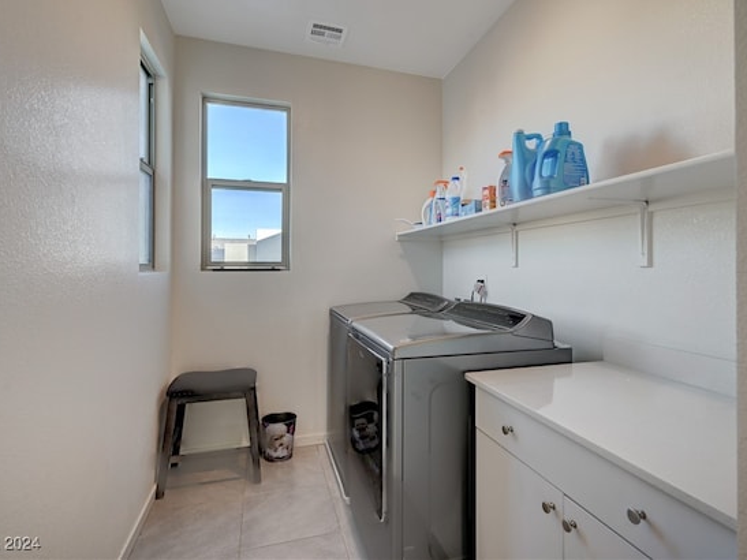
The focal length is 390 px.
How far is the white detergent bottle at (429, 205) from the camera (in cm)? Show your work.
Endpoints: (430, 190), (429, 225)
Real size ≈ 24.1 cm
Size in the image = √((430 - 429)² + (225 - 190)²) = 35 px
Distance from the camera = focal length × real size / size in the image = 390 × 24.1 / 35 = 268.5 cm
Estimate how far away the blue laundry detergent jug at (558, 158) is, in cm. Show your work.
Endpoints: (561, 121), (561, 191)
Real size ≈ 26.8 cm
Size in the image = 191 - 121 = 70 px
Distance from the camera = focal length × real size / size in the image = 390 × 26.8 / 70 = 149.3 cm
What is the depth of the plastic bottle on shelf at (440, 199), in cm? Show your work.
Endpoints: (440, 179), (438, 223)
Real size ≈ 28.4 cm
Size in the image = √((440 - 438)² + (223 - 179)²) = 44 px
Distance from the camera = focal length × real size / size in the image = 390 × 28.4 / 44 = 251.7 cm
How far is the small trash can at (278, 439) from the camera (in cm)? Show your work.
Endpoints: (278, 412), (278, 461)
Real size ≈ 32.1 cm
Size in the image = 461 - 412 = 49 px
Distance from the camera = focal length × real size / size in the image = 390 × 32.1 / 49 = 255.5 cm
